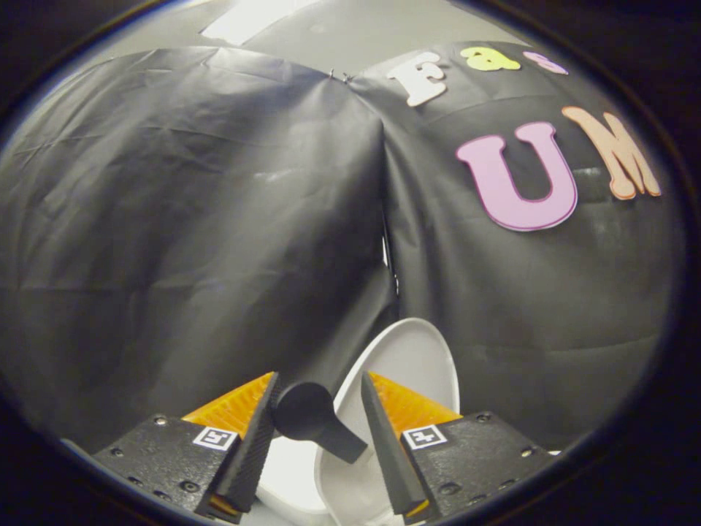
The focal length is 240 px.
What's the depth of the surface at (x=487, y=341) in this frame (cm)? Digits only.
43.5
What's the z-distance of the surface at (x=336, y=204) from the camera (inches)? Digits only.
19.5
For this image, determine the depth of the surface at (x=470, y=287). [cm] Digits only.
48.2
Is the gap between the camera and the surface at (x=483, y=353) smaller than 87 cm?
Yes.
